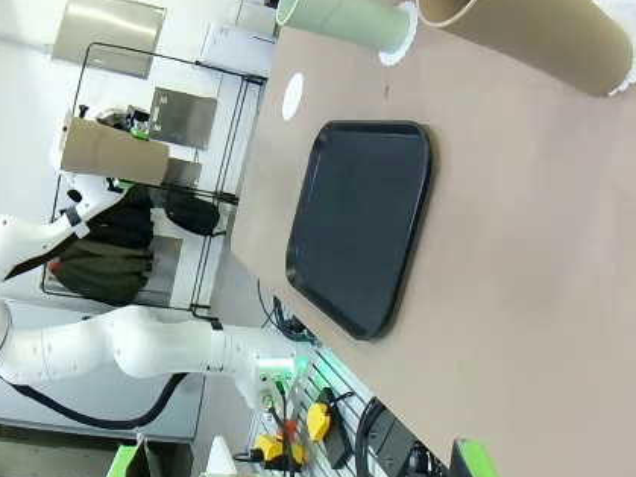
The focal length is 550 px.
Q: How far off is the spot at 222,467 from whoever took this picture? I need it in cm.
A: roughly 129.1 centimeters
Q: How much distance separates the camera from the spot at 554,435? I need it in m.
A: roughly 0.374 meters
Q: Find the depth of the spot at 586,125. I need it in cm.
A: roughly 40.6 centimeters
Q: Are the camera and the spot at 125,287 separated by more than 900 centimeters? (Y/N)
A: N
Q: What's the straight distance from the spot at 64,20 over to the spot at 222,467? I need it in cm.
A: roughly 391.5 centimeters
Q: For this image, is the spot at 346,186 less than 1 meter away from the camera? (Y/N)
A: Y
